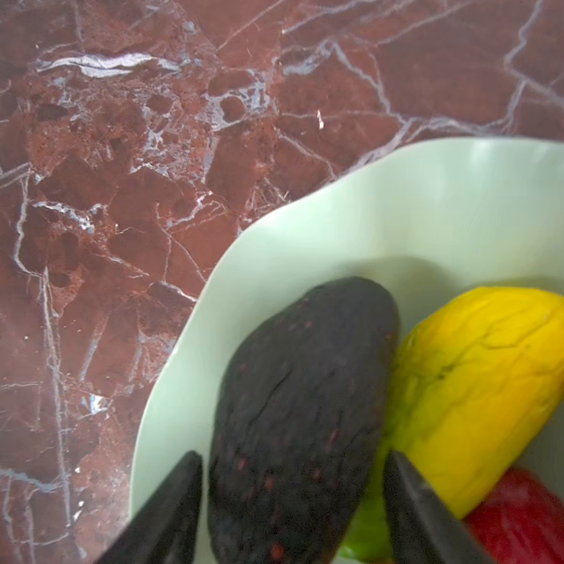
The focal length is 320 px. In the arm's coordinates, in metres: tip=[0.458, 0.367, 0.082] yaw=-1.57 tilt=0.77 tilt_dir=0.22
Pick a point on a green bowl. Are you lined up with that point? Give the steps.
Green bowl: at (484, 205)
Where the gripper would land, going straight down: (285, 465)
Offset right in the picture: about 0.071 m
Offset up in the picture: about 0.080 m
Picture right, in the arm's axes = (cos(yaw), sin(yaw)) = (cos(-1.57), sin(-1.57)) = (0.001, -1.000)
Picture up, in the arm's axes = (-sin(yaw), cos(yaw)) = (1.000, 0.001)
Move = offset right * picture right + offset up * picture up = 0.071 * (0.001, -1.000) + 0.080 * (1.000, 0.001) = (0.080, -0.071) m
Target = tip + move = (0.458, 0.367) + (0.080, -0.071) = (0.538, 0.296) m
Distance to move = sqrt(0.080^2 + (-0.071)^2) = 0.107 m
Lined up (within 0.02 m)? 0.107 >= 0.02, so no
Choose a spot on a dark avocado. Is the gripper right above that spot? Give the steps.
Dark avocado: at (299, 390)
Where the gripper would land, going straight down: (285, 465)
Offset right in the picture: about 0.006 m
Offset up in the picture: about 0.021 m
Picture right, in the arm's axes = (cos(yaw), sin(yaw)) = (cos(-1.57), sin(-1.57)) = (0.001, -1.000)
Picture up, in the arm's axes = (-sin(yaw), cos(yaw)) = (1.000, 0.001)
Move = offset right * picture right + offset up * picture up = 0.006 * (0.001, -1.000) + 0.021 * (1.000, 0.001) = (0.021, -0.006) m
Target = tip + move = (0.458, 0.367) + (0.021, -0.006) = (0.479, 0.361) m
Distance to move = sqrt(0.021^2 + (-0.006)^2) = 0.022 m
Lined up (within 0.02 m)? 0.022 >= 0.02, so no
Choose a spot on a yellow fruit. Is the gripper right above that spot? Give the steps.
Yellow fruit: at (484, 381)
Where the gripper would land, going straight down: (285, 465)
Offset right in the picture: about 0.063 m
Offset up in the picture: about 0.022 m
Picture right, in the arm's axes = (cos(yaw), sin(yaw)) = (cos(-1.57), sin(-1.57)) = (0.001, -1.000)
Picture up, in the arm's axes = (-sin(yaw), cos(yaw)) = (1.000, 0.001)
Move = offset right * picture right + offset up * picture up = 0.063 * (0.001, -1.000) + 0.022 * (1.000, 0.001) = (0.022, -0.063) m
Target = tip + move = (0.458, 0.367) + (0.022, -0.063) = (0.480, 0.304) m
Distance to move = sqrt(0.022^2 + (-0.063)^2) = 0.067 m
Lined up (within 0.02 m)? 0.067 >= 0.02, so no
